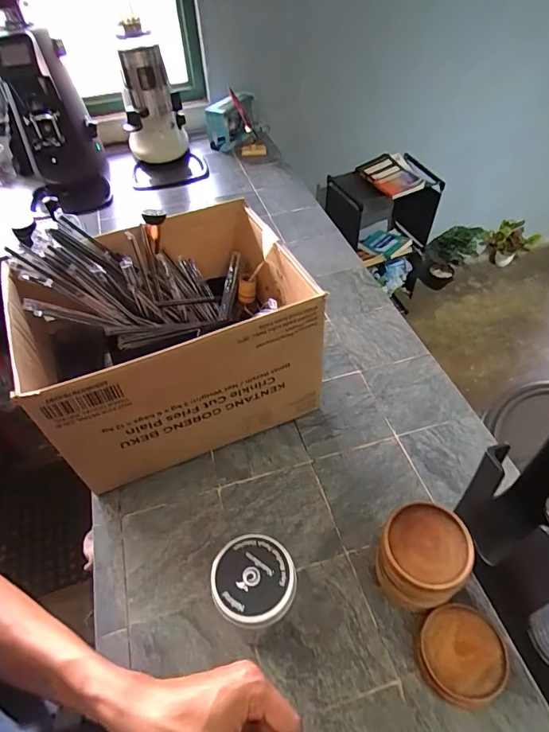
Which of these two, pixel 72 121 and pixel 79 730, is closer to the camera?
pixel 79 730

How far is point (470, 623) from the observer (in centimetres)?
51.7

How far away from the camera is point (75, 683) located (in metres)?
0.342

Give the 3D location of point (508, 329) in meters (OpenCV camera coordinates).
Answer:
(1.122, -0.173, 2.113)

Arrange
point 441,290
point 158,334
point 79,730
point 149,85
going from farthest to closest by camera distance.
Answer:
point 441,290 → point 149,85 → point 158,334 → point 79,730

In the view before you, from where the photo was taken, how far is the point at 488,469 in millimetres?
572

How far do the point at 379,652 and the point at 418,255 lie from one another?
5.826ft

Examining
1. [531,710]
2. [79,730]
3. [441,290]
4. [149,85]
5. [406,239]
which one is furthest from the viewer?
[441,290]

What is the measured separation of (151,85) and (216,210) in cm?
78.4

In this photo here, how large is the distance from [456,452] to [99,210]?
1.103 meters

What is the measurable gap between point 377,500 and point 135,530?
356 millimetres

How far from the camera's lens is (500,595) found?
51.9 centimetres

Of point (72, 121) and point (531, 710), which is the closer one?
point (531, 710)

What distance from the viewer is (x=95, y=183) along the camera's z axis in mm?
1349

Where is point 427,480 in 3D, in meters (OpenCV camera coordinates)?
(0.234, 0.175, 0.673)

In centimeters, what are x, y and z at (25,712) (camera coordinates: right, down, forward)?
(-20.6, 28.8, 36.6)

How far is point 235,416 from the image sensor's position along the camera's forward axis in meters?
0.666

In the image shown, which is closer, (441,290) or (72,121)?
(72,121)

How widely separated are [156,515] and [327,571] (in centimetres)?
26.1

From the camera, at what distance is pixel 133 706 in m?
0.328

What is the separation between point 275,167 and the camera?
1.424 metres

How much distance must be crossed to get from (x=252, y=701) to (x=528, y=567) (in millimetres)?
361

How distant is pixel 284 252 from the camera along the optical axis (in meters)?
0.684
